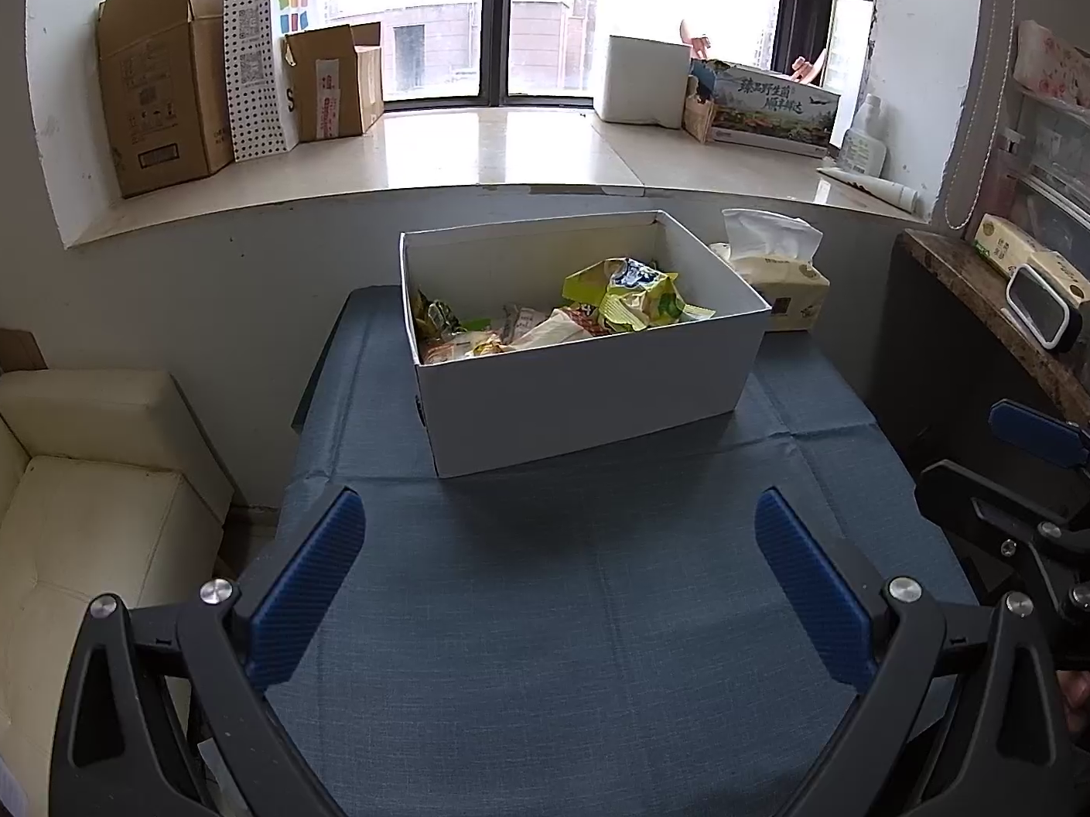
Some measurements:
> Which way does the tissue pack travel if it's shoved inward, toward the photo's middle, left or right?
left
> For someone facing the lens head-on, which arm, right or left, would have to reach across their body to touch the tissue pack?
right
